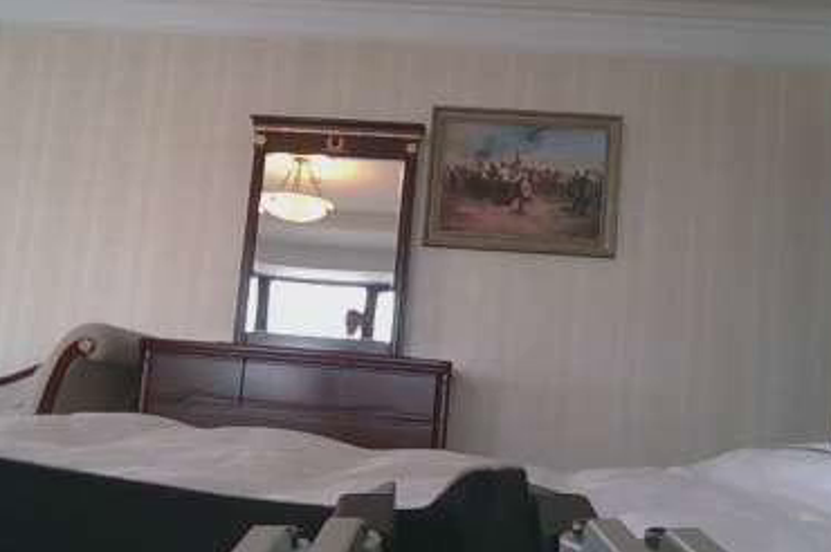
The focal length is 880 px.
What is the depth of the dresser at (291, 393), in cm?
325.2
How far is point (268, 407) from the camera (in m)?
3.197
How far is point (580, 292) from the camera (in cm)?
366.0
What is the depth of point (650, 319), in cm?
362.7
